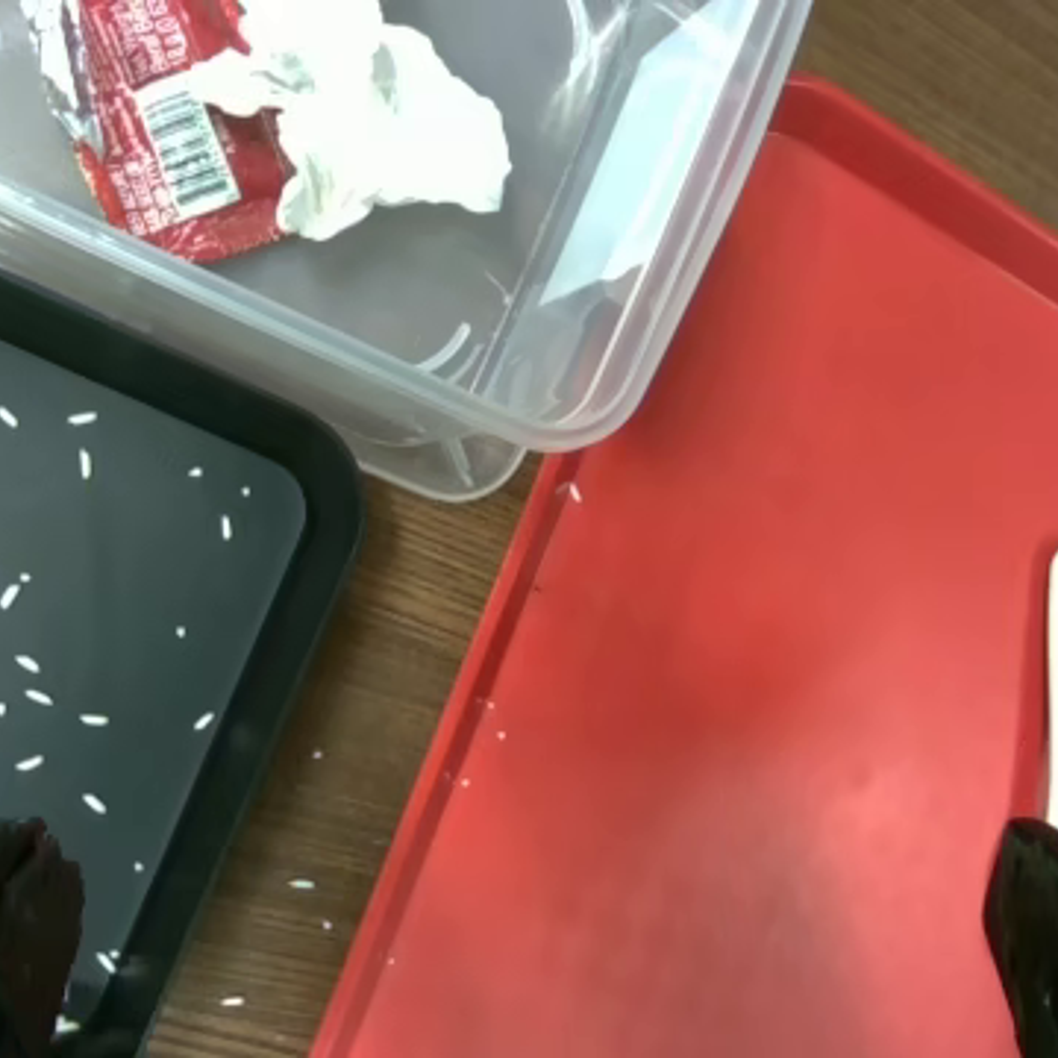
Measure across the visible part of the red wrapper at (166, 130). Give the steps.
Real size ≈ 4.2 cm
Endpoints: (100, 132), (270, 127)
Apparent size = √((270 − 100)² + (132 − 127)²) = 170 px
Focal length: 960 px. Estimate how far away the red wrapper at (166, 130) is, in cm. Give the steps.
Distance from the camera = focal length × real size ÷ apparent size = 960 × 4.2 ÷ 170 = 23.7 cm
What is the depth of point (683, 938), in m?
0.305
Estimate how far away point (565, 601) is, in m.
0.293
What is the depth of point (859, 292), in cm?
32.8
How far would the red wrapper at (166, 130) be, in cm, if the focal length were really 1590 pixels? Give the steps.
Distance from the camera = focal length × real size ÷ apparent size = 1590 × 4.2 ÷ 170 = 39.3 cm
